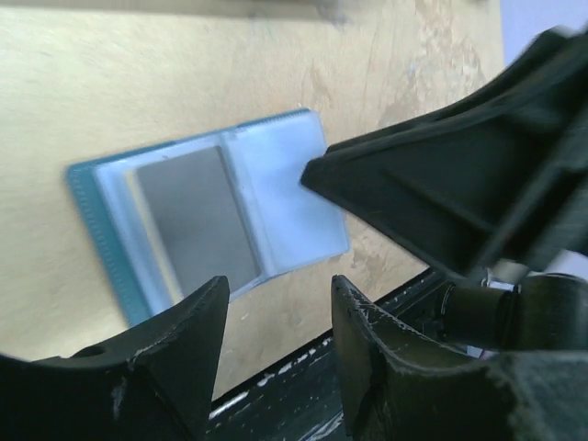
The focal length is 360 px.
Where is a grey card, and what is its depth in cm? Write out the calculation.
Pixel: (188, 197)
Edge pixels: (160, 238), (240, 211)
Apparent size = √((240 - 160)² + (238 - 211)²) = 84 px
Physical size ≈ 4.9 cm
Depth = focal length × physical size / apparent size = 360 × 4.9 / 84 = 21.0 cm
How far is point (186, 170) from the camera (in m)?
0.20
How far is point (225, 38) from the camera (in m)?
0.22
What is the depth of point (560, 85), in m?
0.11
